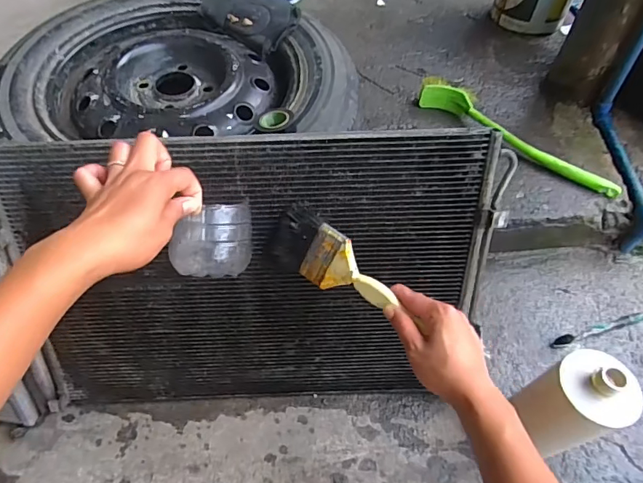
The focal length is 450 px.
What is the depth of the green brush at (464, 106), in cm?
81.5
